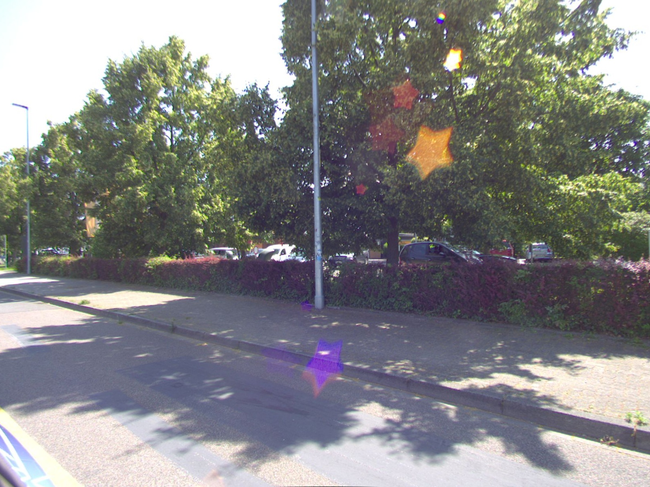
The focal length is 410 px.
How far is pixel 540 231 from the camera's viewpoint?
881 centimetres

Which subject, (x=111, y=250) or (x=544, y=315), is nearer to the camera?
(x=544, y=315)

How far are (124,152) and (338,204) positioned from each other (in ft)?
43.0

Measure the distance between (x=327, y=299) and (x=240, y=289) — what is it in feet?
10.6

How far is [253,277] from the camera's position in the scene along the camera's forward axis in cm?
1080

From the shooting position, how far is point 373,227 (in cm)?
958

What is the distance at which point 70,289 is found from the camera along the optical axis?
51.5ft

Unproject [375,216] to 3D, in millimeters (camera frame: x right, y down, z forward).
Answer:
(1150, -587, 9144)

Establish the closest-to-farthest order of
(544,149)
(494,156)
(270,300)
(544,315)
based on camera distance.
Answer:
(544,315) → (544,149) → (494,156) → (270,300)

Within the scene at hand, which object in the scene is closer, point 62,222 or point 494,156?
point 494,156

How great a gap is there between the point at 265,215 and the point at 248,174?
115 cm

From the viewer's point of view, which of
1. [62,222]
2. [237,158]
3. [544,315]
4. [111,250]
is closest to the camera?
[544,315]

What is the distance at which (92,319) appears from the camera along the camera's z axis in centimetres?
964

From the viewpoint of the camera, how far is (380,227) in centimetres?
970

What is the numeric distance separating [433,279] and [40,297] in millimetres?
12801

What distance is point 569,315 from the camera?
246 inches

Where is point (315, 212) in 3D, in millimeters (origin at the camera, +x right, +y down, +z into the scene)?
(-233, -767, 10336)

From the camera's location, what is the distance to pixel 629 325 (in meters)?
5.78

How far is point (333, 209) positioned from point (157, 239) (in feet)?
30.8

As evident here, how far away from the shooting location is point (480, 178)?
8.01m

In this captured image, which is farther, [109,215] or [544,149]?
[109,215]

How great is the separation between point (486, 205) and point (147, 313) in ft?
25.4

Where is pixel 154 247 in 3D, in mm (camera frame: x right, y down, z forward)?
(-8031, 176, 19220)
